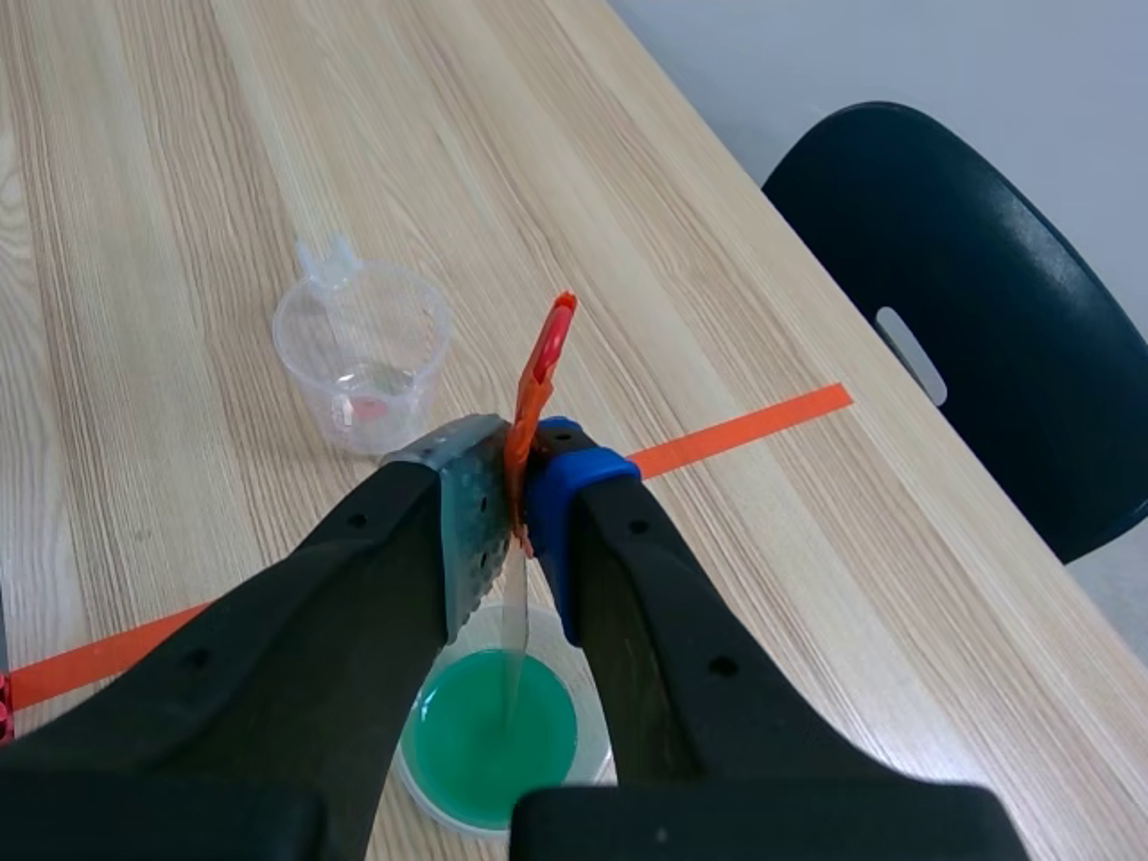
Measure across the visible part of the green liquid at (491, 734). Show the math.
True size ≈ 8.2 cm
Opposite edges: (422, 790), (559, 680)
Size in pixels = √((559 − 422)² + (790 − 680)²) = 176 px
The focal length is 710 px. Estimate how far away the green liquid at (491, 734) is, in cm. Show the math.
Distance from the camera = focal length × true size ÷ size in pixels = 710 × 8.2 ÷ 176 = 33.1 cm
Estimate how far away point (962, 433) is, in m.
0.574
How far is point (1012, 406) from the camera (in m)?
0.540
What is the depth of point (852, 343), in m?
0.553
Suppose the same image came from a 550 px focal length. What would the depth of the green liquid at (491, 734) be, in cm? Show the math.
Distance from the camera = focal length × true size ÷ size in pixels = 550 × 8.2 ÷ 176 = 25.6 cm
